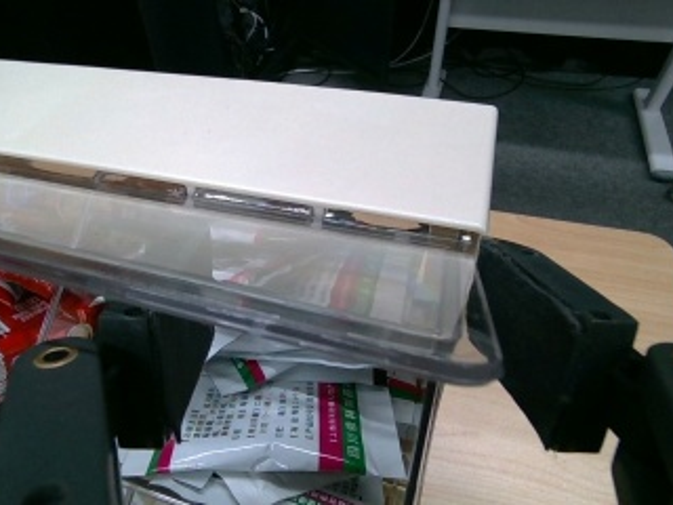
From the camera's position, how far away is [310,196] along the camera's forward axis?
0.446 feet

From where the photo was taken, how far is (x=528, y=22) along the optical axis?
157.8cm

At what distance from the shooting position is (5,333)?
0.149m

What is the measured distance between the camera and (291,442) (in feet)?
0.438

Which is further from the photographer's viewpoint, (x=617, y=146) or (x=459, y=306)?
(x=617, y=146)

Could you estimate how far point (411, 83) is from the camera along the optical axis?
1.831m

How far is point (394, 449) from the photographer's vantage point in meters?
0.138

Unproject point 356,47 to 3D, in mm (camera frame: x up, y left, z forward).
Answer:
(719, -67, 1606)

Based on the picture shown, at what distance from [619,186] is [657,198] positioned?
100 mm

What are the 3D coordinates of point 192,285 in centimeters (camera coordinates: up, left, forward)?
(-0.6, 2.8, 8.8)

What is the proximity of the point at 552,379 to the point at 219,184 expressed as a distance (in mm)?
105

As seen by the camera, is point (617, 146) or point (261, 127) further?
point (617, 146)

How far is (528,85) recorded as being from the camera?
1.793 m

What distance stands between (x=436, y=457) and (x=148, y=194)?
0.891ft

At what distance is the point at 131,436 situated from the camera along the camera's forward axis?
0.250 feet

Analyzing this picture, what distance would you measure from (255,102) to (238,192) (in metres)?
0.050

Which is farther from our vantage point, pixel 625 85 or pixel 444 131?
pixel 625 85

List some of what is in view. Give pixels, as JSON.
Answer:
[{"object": "raised clear lid", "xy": [175, 243]}]
